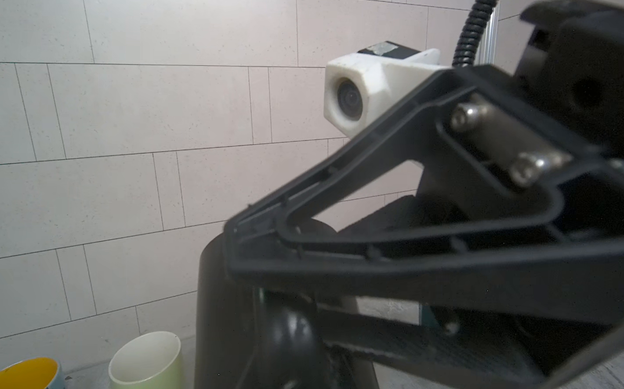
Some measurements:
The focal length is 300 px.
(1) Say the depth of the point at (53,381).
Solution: Approx. 31.3 centimeters
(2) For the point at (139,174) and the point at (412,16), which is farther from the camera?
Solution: The point at (412,16)
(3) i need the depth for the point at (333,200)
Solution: Approx. 8.5 centimeters
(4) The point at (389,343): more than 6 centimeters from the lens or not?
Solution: Yep
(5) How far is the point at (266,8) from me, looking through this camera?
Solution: Approx. 51.7 centimeters
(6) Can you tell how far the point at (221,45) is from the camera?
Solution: Approx. 49.7 centimeters
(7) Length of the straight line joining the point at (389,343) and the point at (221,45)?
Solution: Approx. 53.0 centimeters
